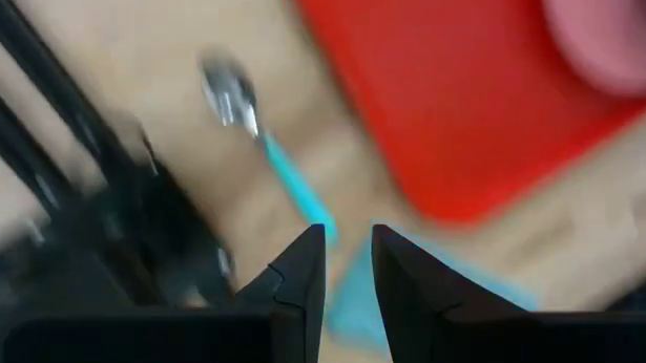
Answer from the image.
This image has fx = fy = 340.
Is the teal-handled spoon at (235, 97) less than 100 mm out from the lens? (Y/N)
N

Please report the distance between the lens and the spot at pixel (360, 170). Answer in a sentence.
I'd say 337 mm.

What's the camera depth reading for the spot at pixel (70, 211)? Tell me briefly.
274 mm or so.

